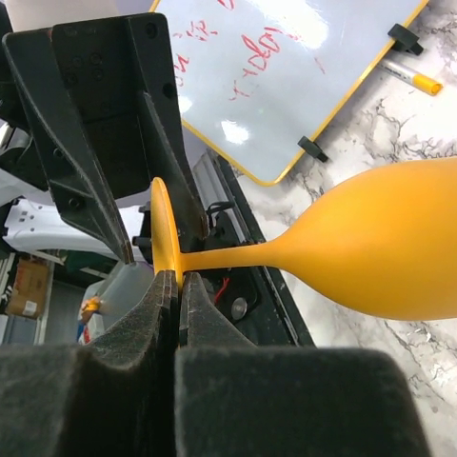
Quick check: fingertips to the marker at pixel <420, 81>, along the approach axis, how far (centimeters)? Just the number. 28.5
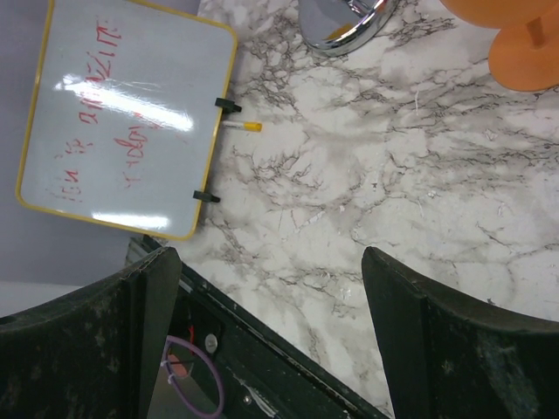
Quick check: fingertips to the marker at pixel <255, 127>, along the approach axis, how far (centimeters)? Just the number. 34.3
